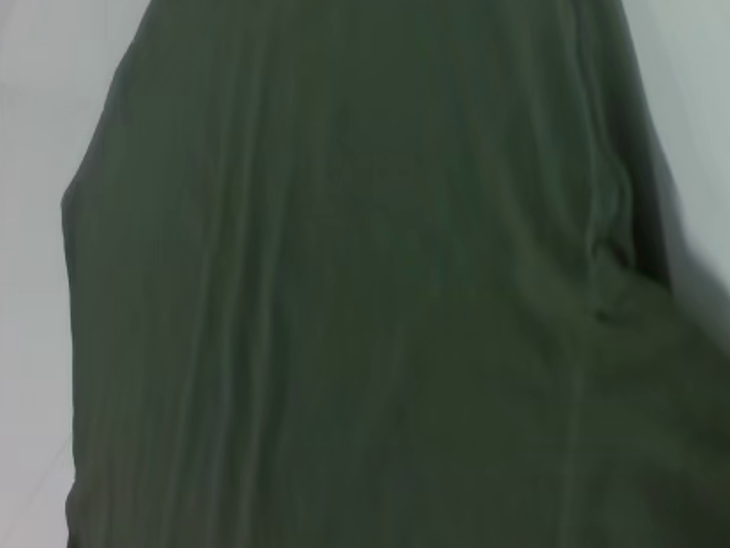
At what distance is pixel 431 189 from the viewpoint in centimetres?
35.1

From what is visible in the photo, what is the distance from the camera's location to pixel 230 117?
0.534 metres

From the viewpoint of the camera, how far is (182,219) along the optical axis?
1.894 ft

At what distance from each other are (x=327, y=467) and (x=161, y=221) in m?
0.263

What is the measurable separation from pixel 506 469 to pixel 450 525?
3.2 cm

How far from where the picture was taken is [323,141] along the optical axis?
1.413 ft

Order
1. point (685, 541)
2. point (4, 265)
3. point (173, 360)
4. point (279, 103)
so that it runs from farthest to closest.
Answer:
point (4, 265), point (173, 360), point (279, 103), point (685, 541)

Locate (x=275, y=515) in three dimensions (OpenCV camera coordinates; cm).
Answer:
(-3.4, 9.3, 41.9)

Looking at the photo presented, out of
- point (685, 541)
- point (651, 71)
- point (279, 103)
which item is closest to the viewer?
point (685, 541)

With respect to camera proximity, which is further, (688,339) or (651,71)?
(651,71)

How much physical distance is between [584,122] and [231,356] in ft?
0.824

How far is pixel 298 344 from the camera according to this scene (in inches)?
16.71

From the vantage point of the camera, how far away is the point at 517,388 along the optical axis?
0.293 m

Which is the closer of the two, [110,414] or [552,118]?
[552,118]

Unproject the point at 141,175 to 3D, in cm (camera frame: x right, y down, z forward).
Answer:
(-13.5, -6.0, 65.7)

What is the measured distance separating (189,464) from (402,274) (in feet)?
0.659

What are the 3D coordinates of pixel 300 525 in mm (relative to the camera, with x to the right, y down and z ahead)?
(-23, 92, 398)

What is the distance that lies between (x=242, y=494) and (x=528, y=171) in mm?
214

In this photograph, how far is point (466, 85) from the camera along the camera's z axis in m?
0.339

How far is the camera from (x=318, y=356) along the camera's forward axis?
0.407 metres

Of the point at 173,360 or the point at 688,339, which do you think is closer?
the point at 688,339

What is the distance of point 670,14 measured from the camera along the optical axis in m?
0.266

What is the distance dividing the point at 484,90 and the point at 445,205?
1.52 inches
